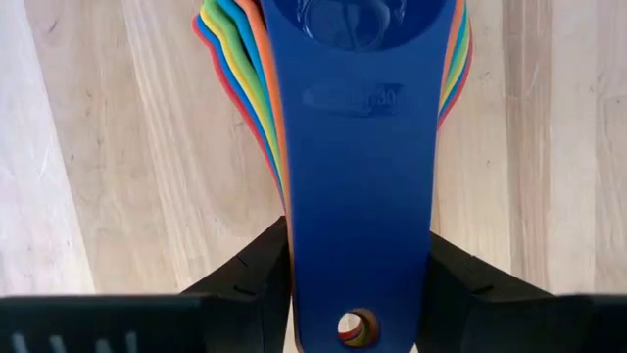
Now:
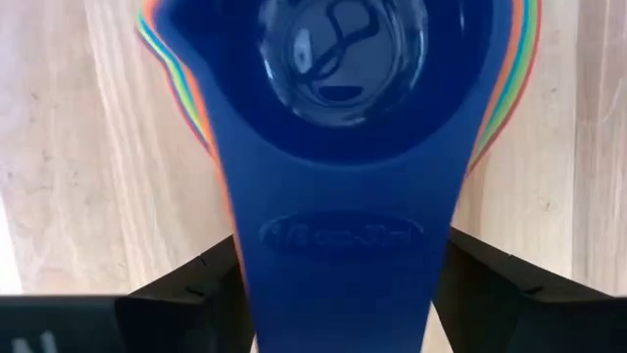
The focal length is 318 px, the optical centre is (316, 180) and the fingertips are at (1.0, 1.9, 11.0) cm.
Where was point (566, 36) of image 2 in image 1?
[493, 32]
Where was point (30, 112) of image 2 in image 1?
[86, 107]
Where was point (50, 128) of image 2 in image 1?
[101, 119]
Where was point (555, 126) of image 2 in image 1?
[490, 100]
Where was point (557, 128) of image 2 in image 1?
[492, 102]
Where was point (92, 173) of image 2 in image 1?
[135, 152]
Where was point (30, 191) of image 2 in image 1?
[88, 169]
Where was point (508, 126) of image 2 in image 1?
[459, 101]
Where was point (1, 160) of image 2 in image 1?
[65, 145]
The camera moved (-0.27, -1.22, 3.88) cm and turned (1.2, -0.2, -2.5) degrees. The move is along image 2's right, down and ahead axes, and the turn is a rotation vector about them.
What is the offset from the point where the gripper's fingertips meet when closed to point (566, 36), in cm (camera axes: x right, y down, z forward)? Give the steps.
Same point in image 1: (493, 32)
Lens distortion: small
With the camera's turn undone = (493, 32) rotated by (-1.2, 0.2, 2.5) degrees = (499, 48)
Parallax in x = 499 - 566 = -67 px
Pixels from centre = 499 - 316 = 183 px
Depth = (focal length × move right - pixels from centre × move ahead) / parallax = (318 × (-0.27) - 183 × 3.88) / (-67) = (-85.86 - 710.04) / (-67) = -795.9 / (-67) = 11.9 cm
Right of the camera = (x - centre x) × depth / focal length = (566 - 316) × 11.9 / 318 = 9.4 cm
Down from the camera = (y - centre y) × depth / focal length = (36 - 180) × 11.9 / 318 = -5.4 cm
From the fingertips = (right, down, depth) - fingertips = (9.4, -5.4, 11.9) - (1.0, 1.9, 11.0) = (8.4, -7.3, 0.9) cm
Would closing now pinch that exact spot? no
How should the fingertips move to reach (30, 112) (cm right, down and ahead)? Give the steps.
Same point in image 1: (86, 107)
Lens distortion: small
With the camera's turn undone = (86, 107) rotated by (-1.2, 0.2, 2.5) degrees = (92, 104)
Parallax in x = 92 - 30 = 62 px
Pixels from centre = 92 - 316 = -224 px
Depth = (focal length × move right - pixels from centre × move ahead) / parallax = (318 × (-0.27) - (-224) × 3.88) / 62 = (-85.86 - (-869.12)) / 62 = 783.26 / 62 = 12.6 cm
Right of the camera ≈ -11.5 cm
Down from the camera ≈ -2.7 cm
From the fingertips = (right, down, depth) - fingertips = (-11.5, -2.7, 12.6) - (1.0, 1.9, 11.0) = (-12.5, -4.6, 1.6) cm
Would closing now pinch that exact spot? no
